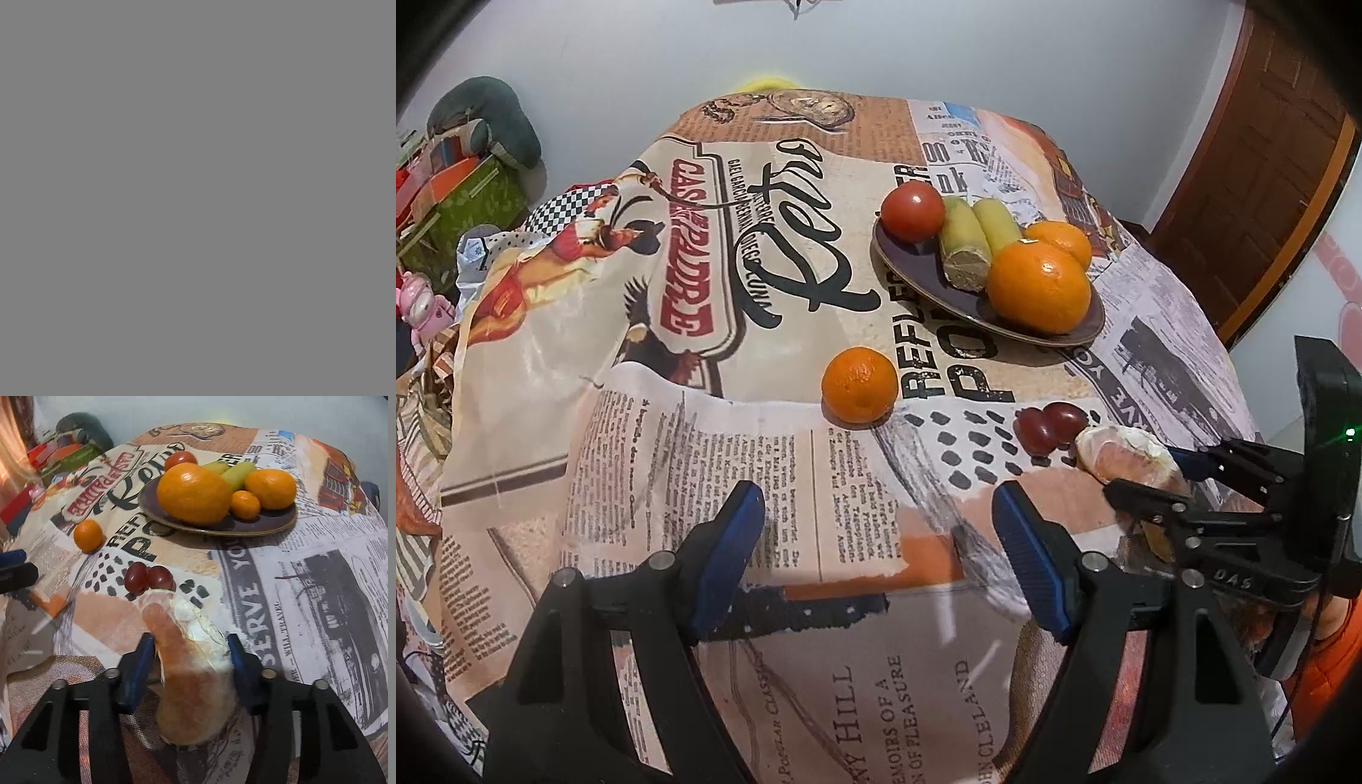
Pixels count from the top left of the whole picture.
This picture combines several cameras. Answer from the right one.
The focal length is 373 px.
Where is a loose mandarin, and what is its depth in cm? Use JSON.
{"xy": [859, 384], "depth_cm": 16.6}
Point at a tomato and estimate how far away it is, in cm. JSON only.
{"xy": [912, 205], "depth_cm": 24.0}
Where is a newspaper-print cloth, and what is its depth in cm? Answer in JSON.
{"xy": [637, 453], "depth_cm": 13.5}
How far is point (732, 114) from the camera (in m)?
0.344
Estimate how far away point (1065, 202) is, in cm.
38.7
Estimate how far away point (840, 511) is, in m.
0.155
